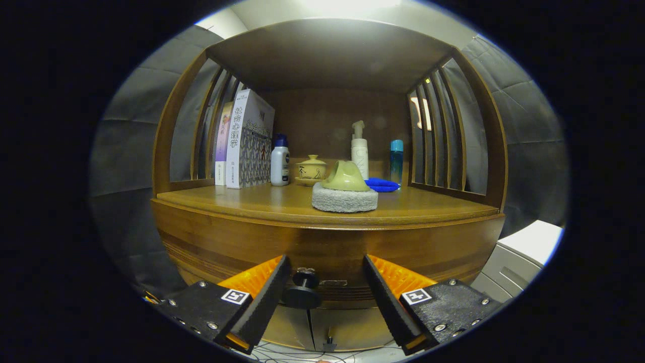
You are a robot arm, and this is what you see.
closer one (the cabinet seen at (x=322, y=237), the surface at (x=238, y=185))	The cabinet seen at (x=322, y=237).
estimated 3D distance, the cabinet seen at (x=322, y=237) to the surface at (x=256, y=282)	7.2 cm.
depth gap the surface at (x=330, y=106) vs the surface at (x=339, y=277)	32.6 cm.
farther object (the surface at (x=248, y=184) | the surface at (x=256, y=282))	The surface at (x=248, y=184).
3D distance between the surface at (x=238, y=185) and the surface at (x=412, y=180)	46.5 cm.
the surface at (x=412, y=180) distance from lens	45.7 cm.
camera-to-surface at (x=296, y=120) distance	47.5 cm.
